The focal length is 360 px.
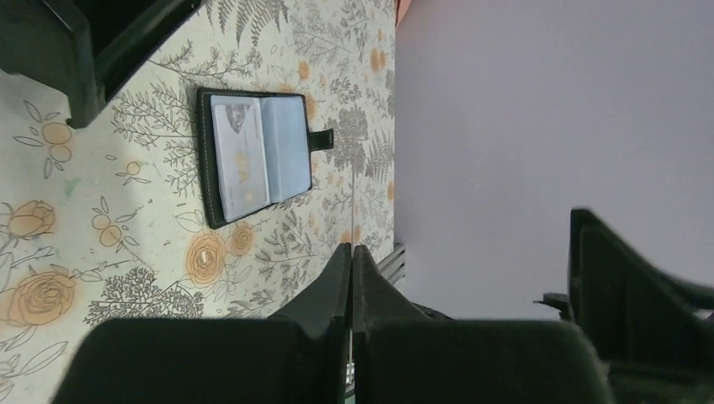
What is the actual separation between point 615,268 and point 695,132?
1.754 feet

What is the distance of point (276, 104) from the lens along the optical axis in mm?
333

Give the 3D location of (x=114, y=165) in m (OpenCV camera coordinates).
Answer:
(-0.141, -0.023, 0.207)

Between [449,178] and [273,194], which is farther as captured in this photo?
[449,178]

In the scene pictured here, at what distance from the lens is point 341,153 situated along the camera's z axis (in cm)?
48.8

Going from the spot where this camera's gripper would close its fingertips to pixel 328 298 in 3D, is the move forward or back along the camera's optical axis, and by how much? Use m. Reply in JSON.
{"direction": "back", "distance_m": 0.061}

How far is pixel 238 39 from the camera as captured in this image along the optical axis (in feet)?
0.974

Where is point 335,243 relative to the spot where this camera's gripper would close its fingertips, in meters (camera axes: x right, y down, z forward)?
(-0.029, 0.032, 0.335)

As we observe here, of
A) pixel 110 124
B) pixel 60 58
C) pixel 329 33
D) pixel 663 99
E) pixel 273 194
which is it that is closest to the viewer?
pixel 60 58

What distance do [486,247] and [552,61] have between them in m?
0.365

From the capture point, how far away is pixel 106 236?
20.5 cm

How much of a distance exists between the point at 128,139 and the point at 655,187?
0.743 metres

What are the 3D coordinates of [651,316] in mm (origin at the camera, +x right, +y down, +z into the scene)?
(177, 67, 217)

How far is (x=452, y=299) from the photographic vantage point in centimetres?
76.9

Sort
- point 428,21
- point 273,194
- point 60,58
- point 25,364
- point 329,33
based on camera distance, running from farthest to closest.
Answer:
point 428,21 → point 329,33 → point 273,194 → point 25,364 → point 60,58

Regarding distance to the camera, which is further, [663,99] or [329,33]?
[663,99]

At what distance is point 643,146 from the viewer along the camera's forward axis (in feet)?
1.971

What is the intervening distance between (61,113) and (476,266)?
0.701 meters

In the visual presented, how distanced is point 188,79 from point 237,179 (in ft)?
0.265

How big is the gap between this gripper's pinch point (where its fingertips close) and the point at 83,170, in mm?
156

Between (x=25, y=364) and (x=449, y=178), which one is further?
(x=449, y=178)

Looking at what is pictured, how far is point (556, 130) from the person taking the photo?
2.129ft

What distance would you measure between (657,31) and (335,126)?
552mm

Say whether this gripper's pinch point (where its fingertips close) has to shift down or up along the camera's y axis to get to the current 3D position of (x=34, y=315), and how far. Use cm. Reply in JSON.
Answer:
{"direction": "down", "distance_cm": 3.5}

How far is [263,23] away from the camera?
32.6cm

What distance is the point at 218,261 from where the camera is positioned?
0.288m

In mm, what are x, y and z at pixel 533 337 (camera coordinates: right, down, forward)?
(16, 12, 32)
